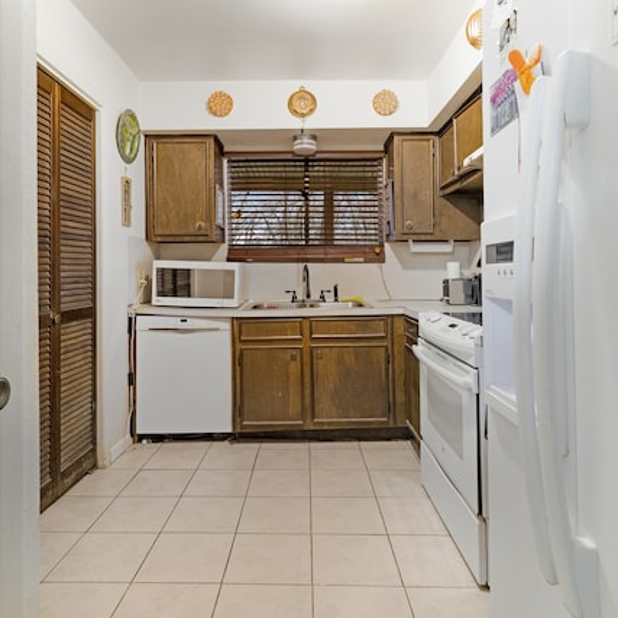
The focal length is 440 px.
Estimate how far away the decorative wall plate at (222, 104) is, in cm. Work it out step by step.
Edges: (220, 90), (220, 118)
Physical size ≈ 20.5 cm
Size in pixels = 118 - 90 = 28 px
Depth = focal length · physical size / size in pixels = 440 · 20.5 / 28 = 322.1 cm
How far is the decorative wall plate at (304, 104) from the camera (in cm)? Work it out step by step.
Edges: (302, 86), (302, 118)
Physical size ≈ 23.7 cm
Size in pixels = 118 - 86 = 32 px
Depth = focal length · physical size / size in pixels = 440 · 23.7 / 32 = 325.9 cm
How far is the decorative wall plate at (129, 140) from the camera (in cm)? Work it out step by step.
Edges: (128, 108), (128, 164)
Physical size ≈ 38.8 cm
Size in pixels = 164 - 108 = 56 px
Depth = focal length · physical size / size in pixels = 440 · 38.8 / 56 = 304.9 cm
